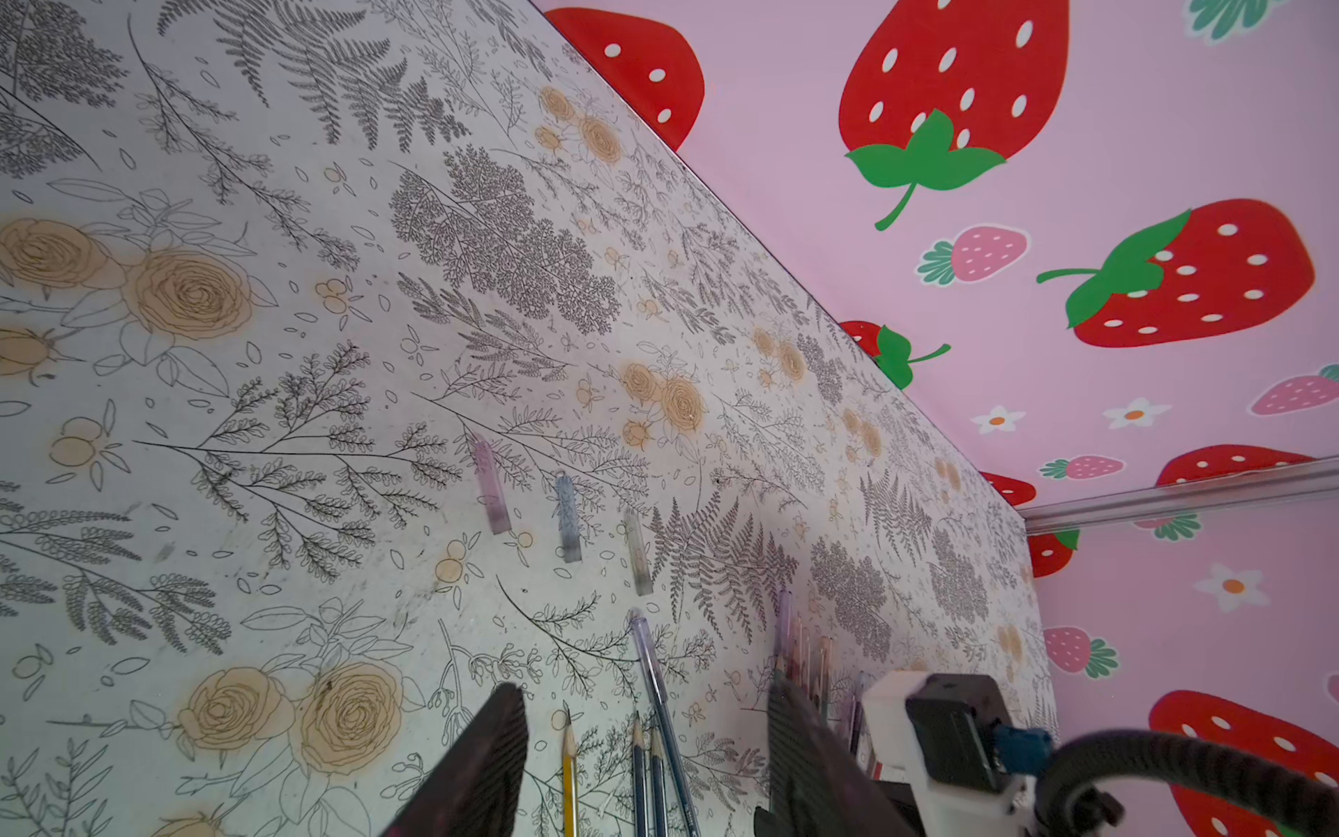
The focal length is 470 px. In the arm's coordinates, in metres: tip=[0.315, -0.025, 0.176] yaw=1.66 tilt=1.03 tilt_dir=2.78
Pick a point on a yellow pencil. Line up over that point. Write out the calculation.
Yellow pencil: at (569, 739)
Spot straight below the gripper: (443, 675)
Offset right in the picture ≈ 0.066 m
Offset up in the picture ≈ -0.029 m
Picture right, in the arm's axes = (cos(yaw), sin(yaw)) = (cos(1.66), sin(1.66)) = (-0.089, 0.996)
Picture up, in the arm's axes = (-sin(yaw), cos(yaw)) = (-0.996, -0.089)
Move = offset right × picture right + offset up × picture up = 0.066 × (-0.089, 0.996) + (-0.029) × (-0.996, -0.089) = (0.023, 0.068) m
Goal = tip + move = (0.315, -0.025) + (0.023, 0.068) = (0.338, 0.043) m
Length of the move = √(0.023² + 0.068²) = 0.072 m
Lined up to begin with (within 0.02 m)? 0.072 ≥ 0.02, so no
